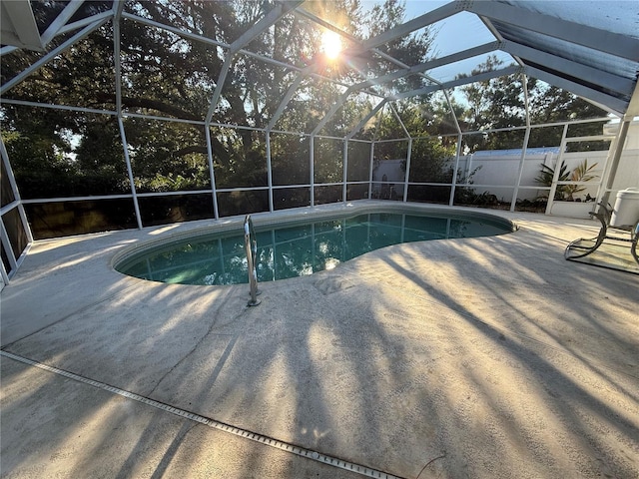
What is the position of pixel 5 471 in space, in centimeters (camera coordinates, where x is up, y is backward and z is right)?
(-102, -113, -139)

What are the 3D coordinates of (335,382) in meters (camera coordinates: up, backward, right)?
(-0.90, -1.62, 0.10)

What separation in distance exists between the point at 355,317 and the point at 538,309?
178 cm

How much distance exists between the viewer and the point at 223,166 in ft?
28.5

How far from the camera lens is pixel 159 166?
777cm

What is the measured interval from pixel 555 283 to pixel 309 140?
27.7 feet

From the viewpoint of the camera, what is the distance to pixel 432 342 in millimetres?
1998

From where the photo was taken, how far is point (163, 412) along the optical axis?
1409 millimetres

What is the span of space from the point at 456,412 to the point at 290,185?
28.1ft

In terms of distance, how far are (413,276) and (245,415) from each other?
8.24 ft

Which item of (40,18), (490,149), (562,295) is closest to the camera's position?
(562,295)

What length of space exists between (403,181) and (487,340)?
10274 mm

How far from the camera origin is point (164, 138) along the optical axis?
307 inches

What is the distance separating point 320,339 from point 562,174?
10791 mm

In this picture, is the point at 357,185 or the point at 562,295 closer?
the point at 562,295

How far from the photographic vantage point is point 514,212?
331 inches

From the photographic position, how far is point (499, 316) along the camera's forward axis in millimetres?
2369

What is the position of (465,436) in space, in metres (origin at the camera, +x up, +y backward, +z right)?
(-0.98, -1.27, 0.73)

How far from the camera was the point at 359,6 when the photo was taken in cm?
716

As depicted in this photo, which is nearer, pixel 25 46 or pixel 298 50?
pixel 25 46

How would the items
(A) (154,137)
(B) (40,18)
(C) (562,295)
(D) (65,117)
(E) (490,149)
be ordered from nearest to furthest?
(C) (562,295) → (B) (40,18) → (D) (65,117) → (A) (154,137) → (E) (490,149)

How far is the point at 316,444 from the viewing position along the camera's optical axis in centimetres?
124

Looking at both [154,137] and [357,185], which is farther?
[357,185]
